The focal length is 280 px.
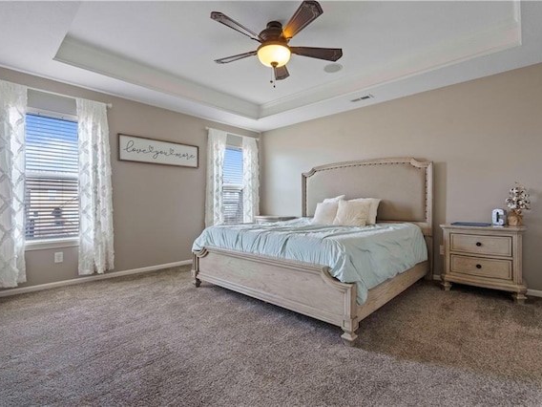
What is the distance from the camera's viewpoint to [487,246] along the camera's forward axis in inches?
114

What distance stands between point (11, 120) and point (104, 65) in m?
1.16

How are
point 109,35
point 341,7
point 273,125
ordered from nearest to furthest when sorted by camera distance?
point 341,7 < point 109,35 < point 273,125

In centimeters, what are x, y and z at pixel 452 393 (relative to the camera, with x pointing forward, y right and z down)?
(148, 98, 102)

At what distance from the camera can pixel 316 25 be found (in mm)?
2691

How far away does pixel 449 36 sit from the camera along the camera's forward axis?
2853 mm

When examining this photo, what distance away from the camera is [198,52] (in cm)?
321

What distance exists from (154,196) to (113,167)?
2.27 ft

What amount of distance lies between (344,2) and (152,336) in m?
3.16

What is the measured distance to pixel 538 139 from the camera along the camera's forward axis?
115 inches

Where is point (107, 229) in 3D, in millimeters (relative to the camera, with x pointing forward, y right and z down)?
(3781, -2177, 348)

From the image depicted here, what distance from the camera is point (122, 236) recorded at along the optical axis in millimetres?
4010

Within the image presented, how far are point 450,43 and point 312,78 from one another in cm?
163

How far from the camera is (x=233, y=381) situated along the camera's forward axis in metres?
1.63

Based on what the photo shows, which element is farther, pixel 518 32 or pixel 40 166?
pixel 40 166

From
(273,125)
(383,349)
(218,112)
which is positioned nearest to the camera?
(383,349)

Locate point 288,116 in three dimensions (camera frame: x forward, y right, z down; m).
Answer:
(4.84, 0.31, -1.51)

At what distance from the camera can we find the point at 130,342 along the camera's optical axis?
2.09 metres

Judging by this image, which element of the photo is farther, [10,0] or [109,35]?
[109,35]

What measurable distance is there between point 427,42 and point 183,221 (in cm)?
411

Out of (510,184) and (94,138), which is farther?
(94,138)

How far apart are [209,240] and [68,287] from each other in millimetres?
1844

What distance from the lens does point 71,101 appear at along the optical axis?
11.8 ft
